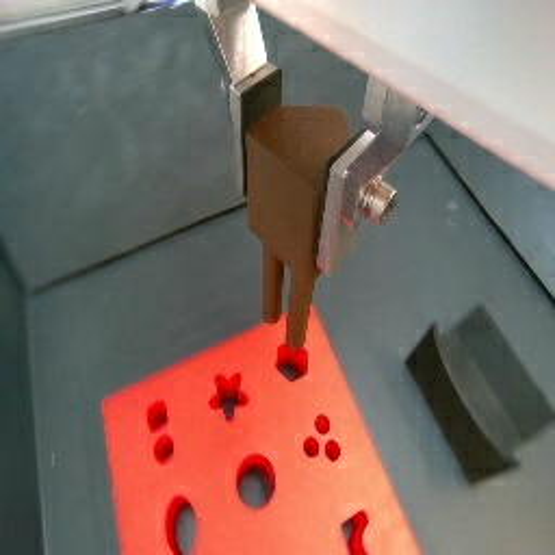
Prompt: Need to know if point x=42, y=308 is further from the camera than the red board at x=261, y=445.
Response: yes

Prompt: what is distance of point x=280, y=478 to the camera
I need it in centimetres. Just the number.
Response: 30.8

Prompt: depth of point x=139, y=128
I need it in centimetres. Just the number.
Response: 43.1

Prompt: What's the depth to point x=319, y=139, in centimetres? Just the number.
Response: 13.2

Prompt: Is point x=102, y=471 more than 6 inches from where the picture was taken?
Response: yes

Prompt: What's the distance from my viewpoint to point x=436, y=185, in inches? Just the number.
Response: 21.6

